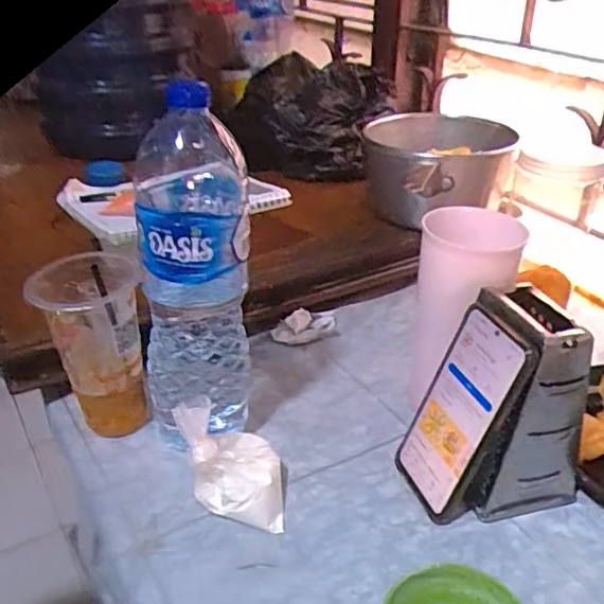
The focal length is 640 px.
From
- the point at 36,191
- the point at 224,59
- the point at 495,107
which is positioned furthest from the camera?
the point at 224,59

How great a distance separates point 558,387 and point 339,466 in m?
0.201

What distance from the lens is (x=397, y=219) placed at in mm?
813

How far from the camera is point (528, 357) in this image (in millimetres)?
461

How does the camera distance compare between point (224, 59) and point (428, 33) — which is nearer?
point (428, 33)

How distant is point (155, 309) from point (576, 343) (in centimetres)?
32.4

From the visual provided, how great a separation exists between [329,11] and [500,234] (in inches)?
34.24

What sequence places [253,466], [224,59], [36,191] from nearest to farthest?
1. [253,466]
2. [36,191]
3. [224,59]

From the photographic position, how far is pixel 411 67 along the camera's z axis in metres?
1.124

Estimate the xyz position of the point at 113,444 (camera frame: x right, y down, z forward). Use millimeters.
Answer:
(-172, 131, 590)

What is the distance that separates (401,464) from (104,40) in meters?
0.750

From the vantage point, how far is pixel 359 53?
1.202 m

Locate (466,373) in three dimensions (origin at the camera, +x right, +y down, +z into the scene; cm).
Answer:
(12.9, 5.6, 50.4)

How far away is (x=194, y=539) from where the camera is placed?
50.2cm

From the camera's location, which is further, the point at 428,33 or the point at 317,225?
the point at 428,33

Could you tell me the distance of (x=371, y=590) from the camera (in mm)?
466

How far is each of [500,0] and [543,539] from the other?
715 millimetres

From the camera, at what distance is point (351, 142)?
982mm

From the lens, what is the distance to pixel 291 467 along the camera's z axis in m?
0.571

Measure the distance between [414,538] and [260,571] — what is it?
0.125m

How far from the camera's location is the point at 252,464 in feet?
1.740

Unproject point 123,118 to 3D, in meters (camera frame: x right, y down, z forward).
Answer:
(-0.283, -0.291, 1.020)

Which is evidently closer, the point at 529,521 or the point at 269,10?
the point at 529,521
